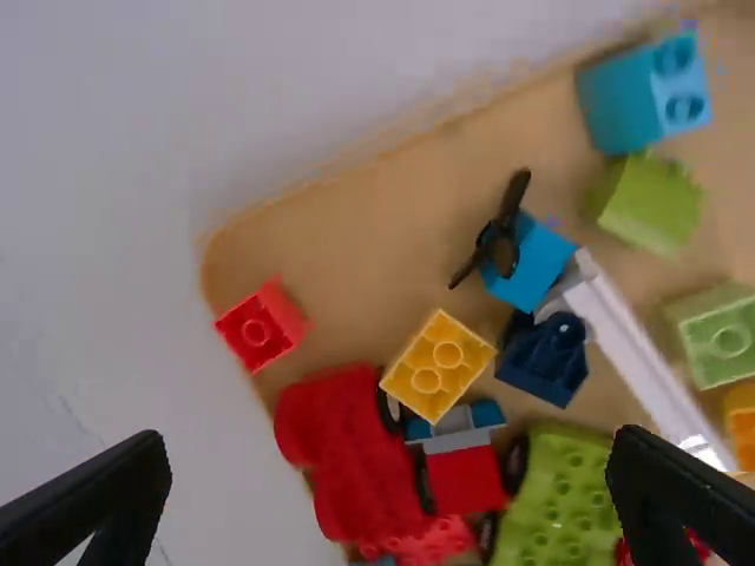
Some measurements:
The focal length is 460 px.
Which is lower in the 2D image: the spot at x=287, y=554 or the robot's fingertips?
The spot at x=287, y=554.
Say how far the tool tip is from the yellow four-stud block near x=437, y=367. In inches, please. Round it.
About 5 inches.
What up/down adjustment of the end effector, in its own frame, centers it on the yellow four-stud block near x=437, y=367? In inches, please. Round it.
Down: 2 inches.
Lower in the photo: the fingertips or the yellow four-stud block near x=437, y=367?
The fingertips.
